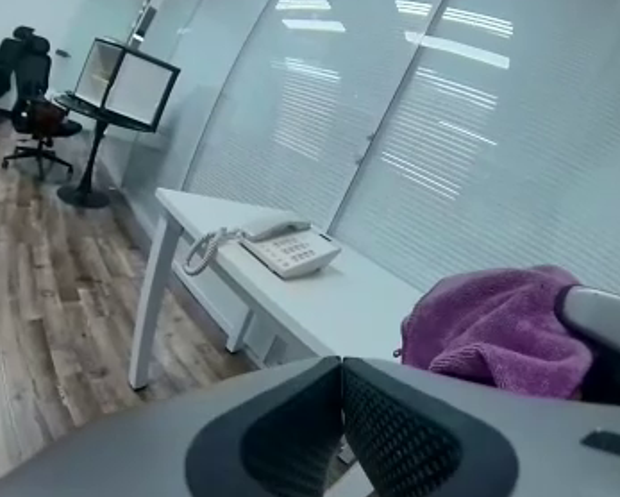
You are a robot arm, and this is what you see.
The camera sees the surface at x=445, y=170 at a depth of eight hundred forty-four millimetres.
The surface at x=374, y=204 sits one thousand one millimetres from the camera.
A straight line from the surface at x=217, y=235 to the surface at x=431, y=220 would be seven hundred one millimetres long.
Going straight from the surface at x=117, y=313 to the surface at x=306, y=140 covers one thousand two hundred twenty-four millimetres.
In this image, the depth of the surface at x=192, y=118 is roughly one thousand six hundred eighty-three millimetres.
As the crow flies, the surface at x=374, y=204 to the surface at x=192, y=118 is one thousand four hundred fifty millimetres.
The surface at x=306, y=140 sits one thousand one hundred sixty-one millimetres from the camera.
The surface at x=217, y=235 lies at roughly five hundred forty-eight millimetres from the camera.
